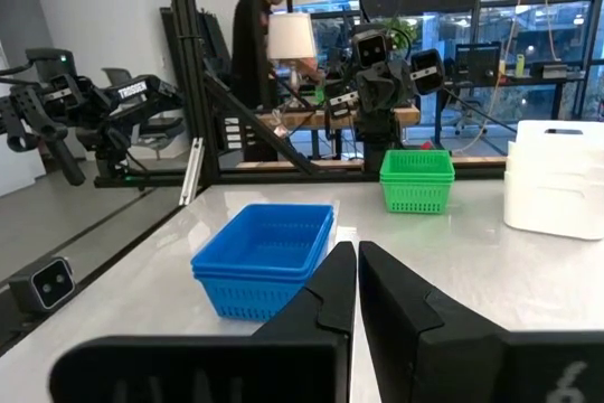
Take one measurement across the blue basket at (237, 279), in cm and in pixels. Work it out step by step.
Real size ≈ 17.0 cm
Opposite edges: (214, 306), (315, 205)
Apparent size = sqrt((315 - 214)^2 + (306 - 205)^2) = 143 px
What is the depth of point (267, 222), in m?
0.482
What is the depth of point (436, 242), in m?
0.505
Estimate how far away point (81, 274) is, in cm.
48.9
